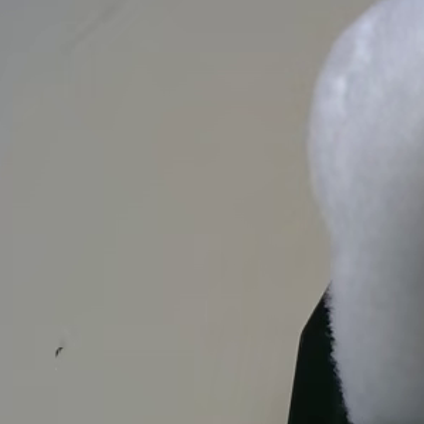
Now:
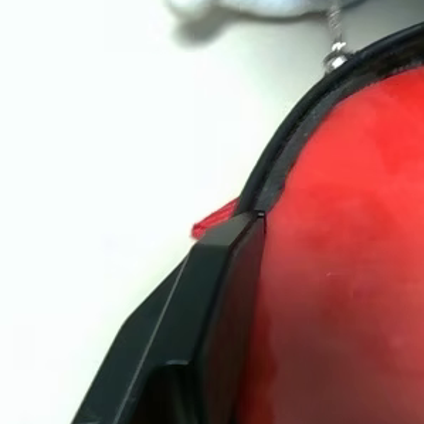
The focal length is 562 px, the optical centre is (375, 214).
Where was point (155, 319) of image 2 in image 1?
on the gripper
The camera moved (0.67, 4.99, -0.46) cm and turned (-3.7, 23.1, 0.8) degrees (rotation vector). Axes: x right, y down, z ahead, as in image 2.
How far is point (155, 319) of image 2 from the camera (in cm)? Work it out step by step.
Same point in image 1: it moves with the camera, so can't triangulate
Depth by eye ~ 8.4 cm
